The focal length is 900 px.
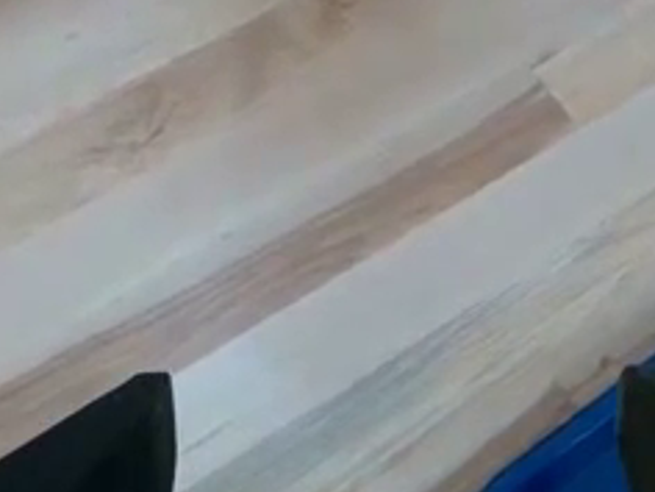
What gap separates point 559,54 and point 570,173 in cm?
6.5

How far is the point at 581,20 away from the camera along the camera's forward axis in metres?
0.46

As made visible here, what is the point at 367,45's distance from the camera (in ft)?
1.46

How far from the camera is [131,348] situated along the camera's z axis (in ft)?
1.27

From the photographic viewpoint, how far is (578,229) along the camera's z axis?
423 millimetres

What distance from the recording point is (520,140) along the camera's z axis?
1.430 ft

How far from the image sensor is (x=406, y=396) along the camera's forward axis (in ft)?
1.28

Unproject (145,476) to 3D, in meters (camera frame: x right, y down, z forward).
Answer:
(-0.019, 0.024, 0.092)

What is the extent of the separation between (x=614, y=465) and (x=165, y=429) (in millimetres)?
324

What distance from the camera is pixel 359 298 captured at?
40.3 cm

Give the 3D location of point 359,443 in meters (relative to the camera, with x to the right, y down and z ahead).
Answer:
(0.013, 0.084, 0.382)

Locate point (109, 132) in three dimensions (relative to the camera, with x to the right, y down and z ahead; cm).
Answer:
(-10.2, -5.3, 41.8)

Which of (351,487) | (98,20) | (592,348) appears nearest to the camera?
(351,487)

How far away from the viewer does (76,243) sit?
40.0cm

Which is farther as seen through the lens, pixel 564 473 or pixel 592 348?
pixel 592 348

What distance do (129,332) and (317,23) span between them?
17.8 cm

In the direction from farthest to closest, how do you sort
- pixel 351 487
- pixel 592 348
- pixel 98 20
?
pixel 98 20, pixel 592 348, pixel 351 487

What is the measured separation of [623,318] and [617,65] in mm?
132

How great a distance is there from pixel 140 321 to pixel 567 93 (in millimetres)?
234

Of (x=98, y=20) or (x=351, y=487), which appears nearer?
(x=351, y=487)

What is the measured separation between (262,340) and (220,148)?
9.3 cm

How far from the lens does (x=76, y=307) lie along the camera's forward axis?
0.39m

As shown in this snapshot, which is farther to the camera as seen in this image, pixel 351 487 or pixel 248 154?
pixel 248 154
